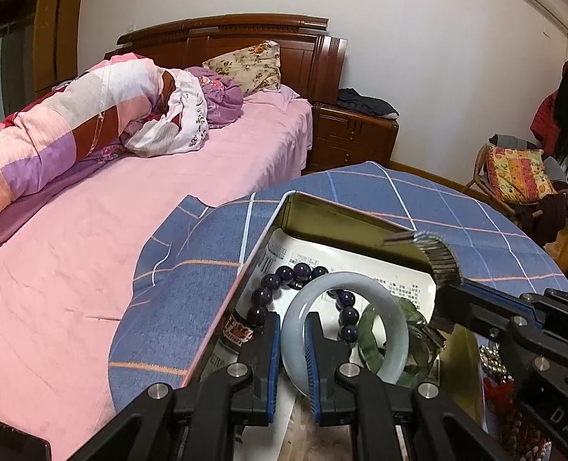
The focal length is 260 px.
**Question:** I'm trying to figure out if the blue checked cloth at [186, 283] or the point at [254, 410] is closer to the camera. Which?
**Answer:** Going with the point at [254, 410].

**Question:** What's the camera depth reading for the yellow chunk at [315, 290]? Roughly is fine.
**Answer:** No yellow chunk in view, so I can't say.

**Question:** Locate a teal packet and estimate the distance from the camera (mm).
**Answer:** No teal packet in view, so I can't say.

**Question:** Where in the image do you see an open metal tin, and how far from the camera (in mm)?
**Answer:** [329, 209], 204 mm

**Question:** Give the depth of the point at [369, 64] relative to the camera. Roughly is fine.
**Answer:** Roughly 1507 mm.

